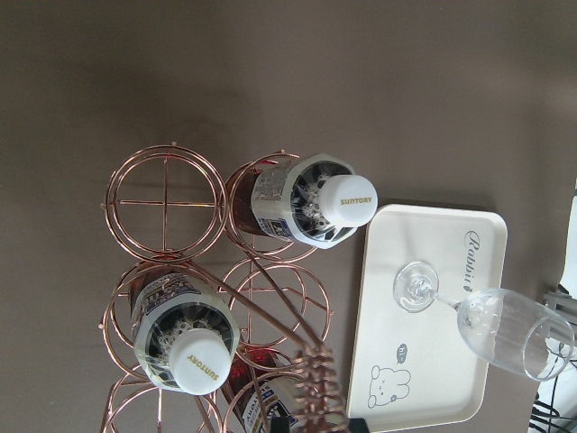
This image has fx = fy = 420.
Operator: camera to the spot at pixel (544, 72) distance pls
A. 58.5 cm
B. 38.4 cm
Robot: A.
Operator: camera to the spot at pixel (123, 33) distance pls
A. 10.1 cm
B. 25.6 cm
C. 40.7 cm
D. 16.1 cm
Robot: C.
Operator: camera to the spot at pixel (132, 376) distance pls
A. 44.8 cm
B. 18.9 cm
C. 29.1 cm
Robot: A.
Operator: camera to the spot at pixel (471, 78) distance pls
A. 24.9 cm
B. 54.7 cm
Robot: B.
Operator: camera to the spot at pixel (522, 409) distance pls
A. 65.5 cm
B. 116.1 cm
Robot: A.
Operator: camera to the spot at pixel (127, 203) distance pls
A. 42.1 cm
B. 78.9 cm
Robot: A.
